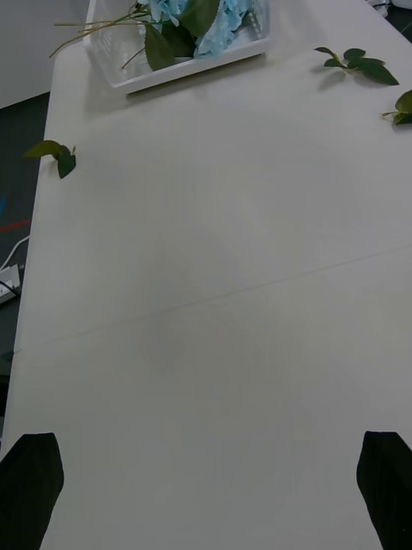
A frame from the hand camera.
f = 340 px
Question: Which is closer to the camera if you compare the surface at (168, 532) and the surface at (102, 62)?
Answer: surface at (168, 532)

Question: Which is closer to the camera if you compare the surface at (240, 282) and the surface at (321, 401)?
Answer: surface at (321, 401)

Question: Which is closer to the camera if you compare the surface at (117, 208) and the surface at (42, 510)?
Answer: surface at (42, 510)

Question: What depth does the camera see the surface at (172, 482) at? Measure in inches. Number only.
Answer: 13.4

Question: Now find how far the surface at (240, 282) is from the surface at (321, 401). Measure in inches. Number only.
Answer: 6.6

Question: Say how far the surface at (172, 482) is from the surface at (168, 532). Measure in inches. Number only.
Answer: 1.6

